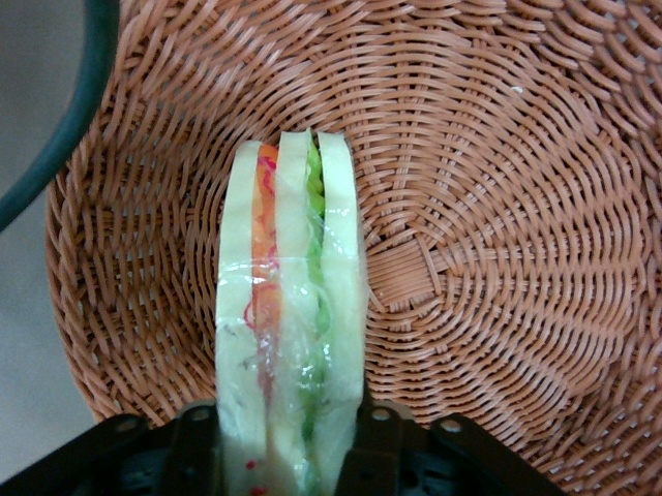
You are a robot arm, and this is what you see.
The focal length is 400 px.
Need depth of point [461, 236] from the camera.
17.9 cm

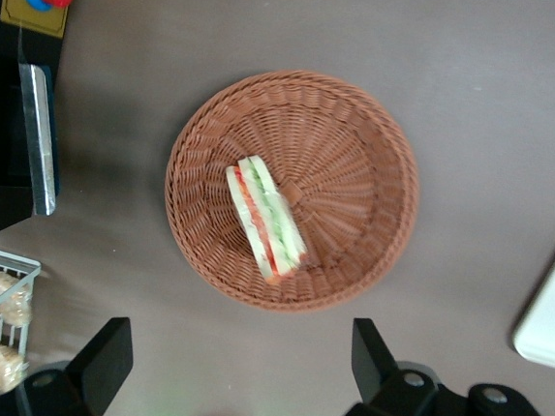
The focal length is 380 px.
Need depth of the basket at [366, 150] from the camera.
45.5 cm

